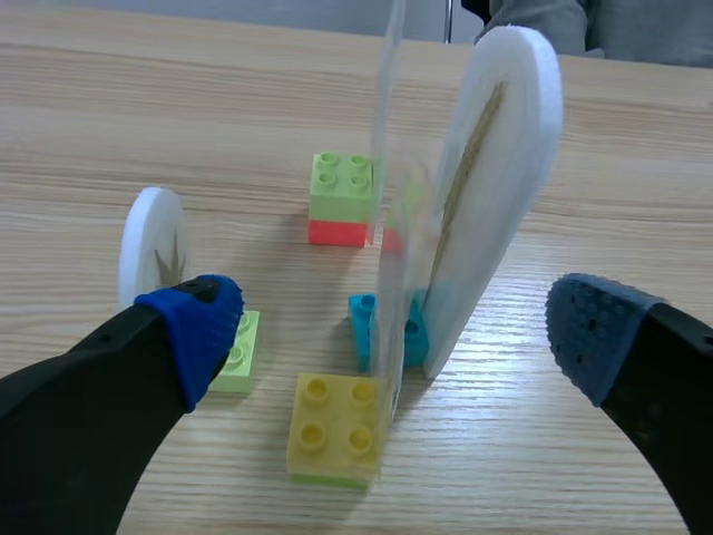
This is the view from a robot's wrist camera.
- Is the point at column 591, row 132 nearer than 500 millimeters to the camera or not? Answer in JSON.
- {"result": true}
- How far does the small round white board seen at column 150, row 246 lie from the point of view of this shot in millimetres? Answer in JSON.
- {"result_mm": 140}
- Find the distance between the cyan brick seen at column 363, row 328 and the camera. I need it in millimetres. Answer in JSON.
- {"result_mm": 199}
- What is the true 3D distance from the yellow brick seen at column 335, row 428 to the slotted white board seen at column 524, row 134 in millimetres? Answer in JSON.
- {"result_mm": 119}
